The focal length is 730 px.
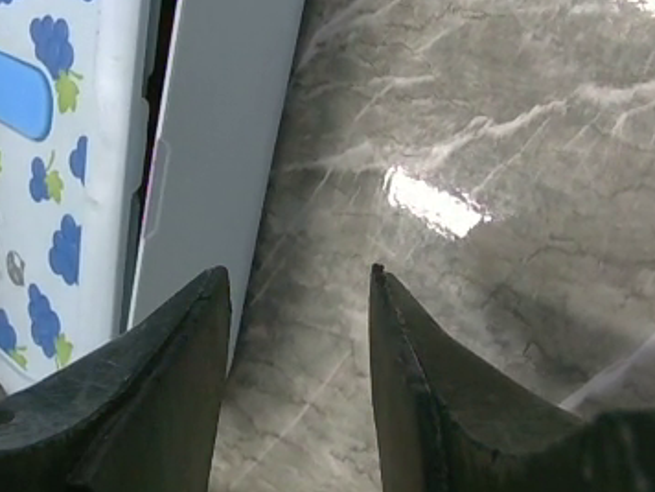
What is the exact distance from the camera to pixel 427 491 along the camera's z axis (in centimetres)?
7.0

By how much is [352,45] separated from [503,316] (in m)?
0.075

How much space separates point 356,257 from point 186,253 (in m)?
0.043

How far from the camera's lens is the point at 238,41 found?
16.6 centimetres

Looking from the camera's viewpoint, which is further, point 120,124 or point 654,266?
point 120,124

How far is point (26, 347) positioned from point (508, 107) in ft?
0.499

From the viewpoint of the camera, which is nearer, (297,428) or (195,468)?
(195,468)

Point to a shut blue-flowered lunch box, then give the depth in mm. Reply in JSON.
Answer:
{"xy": [52, 35], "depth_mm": 174}

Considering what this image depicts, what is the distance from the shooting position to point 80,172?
0.582ft

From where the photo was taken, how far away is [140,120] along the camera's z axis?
0.543 ft

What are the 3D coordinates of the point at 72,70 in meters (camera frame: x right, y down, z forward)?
(-0.062, -0.042, 0.172)

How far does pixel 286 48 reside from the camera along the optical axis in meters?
0.178

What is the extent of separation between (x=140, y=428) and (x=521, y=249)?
0.096m

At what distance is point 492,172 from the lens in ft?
0.512

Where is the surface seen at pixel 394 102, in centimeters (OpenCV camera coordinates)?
(1.6, -3.4, 17.2)

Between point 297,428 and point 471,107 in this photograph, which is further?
point 297,428

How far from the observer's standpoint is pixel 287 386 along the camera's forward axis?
0.688 ft

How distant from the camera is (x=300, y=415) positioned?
0.681ft
